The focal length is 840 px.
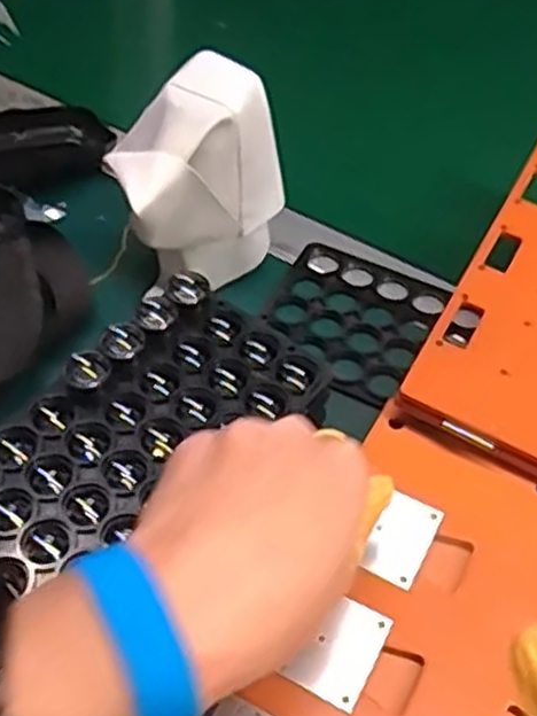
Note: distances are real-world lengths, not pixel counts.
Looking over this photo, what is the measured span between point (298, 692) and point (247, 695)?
0.021m

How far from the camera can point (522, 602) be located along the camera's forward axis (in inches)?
14.27

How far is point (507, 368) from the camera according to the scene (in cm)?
41.7

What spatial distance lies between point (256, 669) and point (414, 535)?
150 millimetres

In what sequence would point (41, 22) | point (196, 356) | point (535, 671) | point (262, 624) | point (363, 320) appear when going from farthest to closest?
1. point (41, 22)
2. point (363, 320)
3. point (196, 356)
4. point (262, 624)
5. point (535, 671)

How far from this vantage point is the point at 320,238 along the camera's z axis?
0.559m

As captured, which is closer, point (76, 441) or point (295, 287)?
point (76, 441)

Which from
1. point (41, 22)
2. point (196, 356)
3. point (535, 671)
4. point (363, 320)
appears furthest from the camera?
point (41, 22)

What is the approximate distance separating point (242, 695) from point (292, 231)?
0.318m

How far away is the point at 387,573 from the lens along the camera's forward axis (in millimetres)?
367

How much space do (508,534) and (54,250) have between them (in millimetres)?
297

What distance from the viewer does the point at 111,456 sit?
379mm

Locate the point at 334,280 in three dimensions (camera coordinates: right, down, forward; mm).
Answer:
(41, -48, 528)

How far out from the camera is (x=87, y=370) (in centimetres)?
39.1

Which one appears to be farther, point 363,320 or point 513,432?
point 363,320

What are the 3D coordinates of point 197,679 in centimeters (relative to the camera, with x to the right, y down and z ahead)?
(-2.0, 9.1, 23.3)

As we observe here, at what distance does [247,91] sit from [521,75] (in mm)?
467

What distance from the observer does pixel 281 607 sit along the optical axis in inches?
10.01

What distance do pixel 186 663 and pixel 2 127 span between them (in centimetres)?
43.5

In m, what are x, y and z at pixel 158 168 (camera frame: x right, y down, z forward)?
(-0.056, -0.097, 0.436)

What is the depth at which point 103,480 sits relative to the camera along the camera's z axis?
1.223 ft

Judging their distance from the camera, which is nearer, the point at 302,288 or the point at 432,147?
the point at 302,288

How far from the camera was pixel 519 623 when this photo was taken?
355mm
